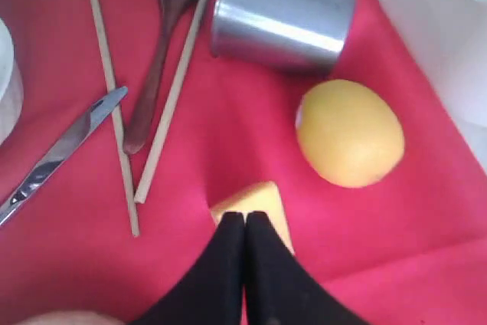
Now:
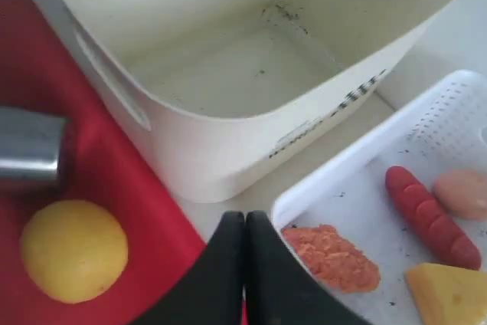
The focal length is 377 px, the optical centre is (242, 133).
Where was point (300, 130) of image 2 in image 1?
out of view
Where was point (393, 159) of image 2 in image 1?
out of view
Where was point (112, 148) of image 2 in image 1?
[382, 44]
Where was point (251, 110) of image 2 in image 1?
out of view
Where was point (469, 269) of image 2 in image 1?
out of view
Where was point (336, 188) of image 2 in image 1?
out of view
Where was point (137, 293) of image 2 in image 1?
[397, 195]
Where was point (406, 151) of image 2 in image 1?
out of view
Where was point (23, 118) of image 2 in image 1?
out of view
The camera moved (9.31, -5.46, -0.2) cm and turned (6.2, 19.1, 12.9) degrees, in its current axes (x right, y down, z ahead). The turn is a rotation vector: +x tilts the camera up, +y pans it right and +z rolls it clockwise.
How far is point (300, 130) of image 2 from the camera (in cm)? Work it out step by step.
In image 1: out of view, so can't triangulate
Depth by eye ≈ 25.3 cm
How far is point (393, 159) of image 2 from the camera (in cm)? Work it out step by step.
In image 1: out of view, so can't triangulate
Depth by eye ≈ 34.5 cm
